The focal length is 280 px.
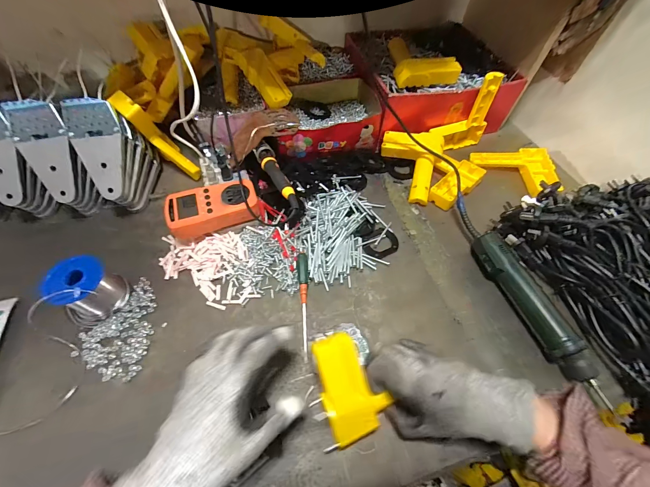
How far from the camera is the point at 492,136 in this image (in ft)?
2.045

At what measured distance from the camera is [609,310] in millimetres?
369

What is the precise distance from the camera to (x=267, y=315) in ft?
1.279

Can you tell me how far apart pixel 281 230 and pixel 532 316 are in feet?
1.212

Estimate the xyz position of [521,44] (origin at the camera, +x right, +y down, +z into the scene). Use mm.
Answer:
(376, -380, 537)

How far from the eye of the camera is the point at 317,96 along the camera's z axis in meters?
0.585

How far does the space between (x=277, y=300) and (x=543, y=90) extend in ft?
2.219

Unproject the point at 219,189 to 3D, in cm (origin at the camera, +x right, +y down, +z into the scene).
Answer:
(-15.9, -8.1, 42.3)

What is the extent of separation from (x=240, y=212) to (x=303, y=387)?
252 millimetres

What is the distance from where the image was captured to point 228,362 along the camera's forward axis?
0.811 feet

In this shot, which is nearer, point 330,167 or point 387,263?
point 387,263

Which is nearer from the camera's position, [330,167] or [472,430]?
[472,430]

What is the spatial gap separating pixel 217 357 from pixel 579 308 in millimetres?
474

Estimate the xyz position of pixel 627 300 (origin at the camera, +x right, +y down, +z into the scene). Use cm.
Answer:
(39.6, 7.4, 36.8)

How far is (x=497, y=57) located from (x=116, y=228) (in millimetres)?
804

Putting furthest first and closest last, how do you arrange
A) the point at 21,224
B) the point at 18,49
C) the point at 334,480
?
the point at 18,49
the point at 21,224
the point at 334,480

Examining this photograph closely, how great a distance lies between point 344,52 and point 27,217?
68.5 cm

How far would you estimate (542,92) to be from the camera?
582mm

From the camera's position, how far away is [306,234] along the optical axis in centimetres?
44.0

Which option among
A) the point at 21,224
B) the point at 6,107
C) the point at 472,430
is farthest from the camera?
the point at 21,224

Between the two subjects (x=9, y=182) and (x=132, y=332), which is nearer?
(x=132, y=332)

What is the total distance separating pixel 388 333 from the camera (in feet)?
1.237

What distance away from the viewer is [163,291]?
40.2 centimetres
